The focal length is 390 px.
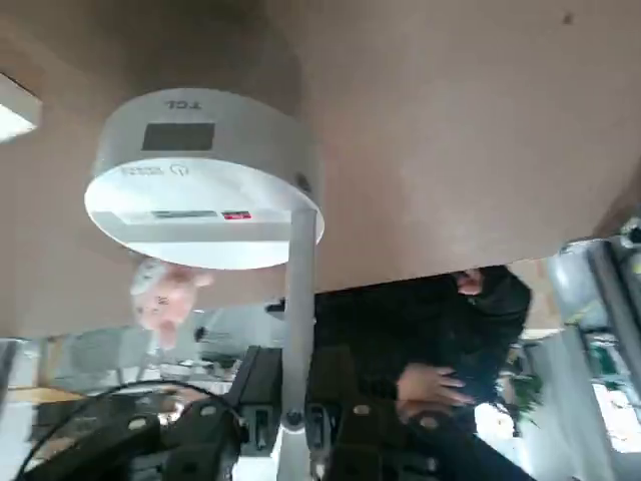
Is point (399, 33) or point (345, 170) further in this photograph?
point (345, 170)

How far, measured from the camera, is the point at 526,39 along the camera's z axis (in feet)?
0.745

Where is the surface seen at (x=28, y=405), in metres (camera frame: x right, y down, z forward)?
(-2.114, 1.152, 2.753)

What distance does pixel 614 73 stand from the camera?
25.6 centimetres

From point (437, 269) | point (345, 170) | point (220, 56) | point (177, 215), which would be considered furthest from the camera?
point (437, 269)

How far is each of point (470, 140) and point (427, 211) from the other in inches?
4.72

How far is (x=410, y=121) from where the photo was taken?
287 mm

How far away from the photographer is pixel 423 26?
21.4 cm

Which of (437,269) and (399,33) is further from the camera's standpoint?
(437,269)

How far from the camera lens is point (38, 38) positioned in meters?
0.205

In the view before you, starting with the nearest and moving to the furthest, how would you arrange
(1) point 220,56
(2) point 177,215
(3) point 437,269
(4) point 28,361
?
(2) point 177,215 < (1) point 220,56 < (3) point 437,269 < (4) point 28,361

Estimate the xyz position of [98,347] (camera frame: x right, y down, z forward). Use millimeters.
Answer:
(-1547, 706, 2643)

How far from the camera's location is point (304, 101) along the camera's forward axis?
0.260m

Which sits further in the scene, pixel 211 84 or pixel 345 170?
pixel 345 170

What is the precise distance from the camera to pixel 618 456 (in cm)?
289.7

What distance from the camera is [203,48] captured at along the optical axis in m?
0.217

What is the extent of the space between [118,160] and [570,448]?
13.081 ft

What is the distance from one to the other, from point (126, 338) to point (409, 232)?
2735mm

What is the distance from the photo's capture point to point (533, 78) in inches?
10.06

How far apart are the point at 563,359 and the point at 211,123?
12.655 feet

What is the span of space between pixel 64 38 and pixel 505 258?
0.572 m

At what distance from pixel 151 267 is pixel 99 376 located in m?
2.660

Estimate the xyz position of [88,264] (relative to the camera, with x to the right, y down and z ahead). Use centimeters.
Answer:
(-29.7, 2.5, 48.6)
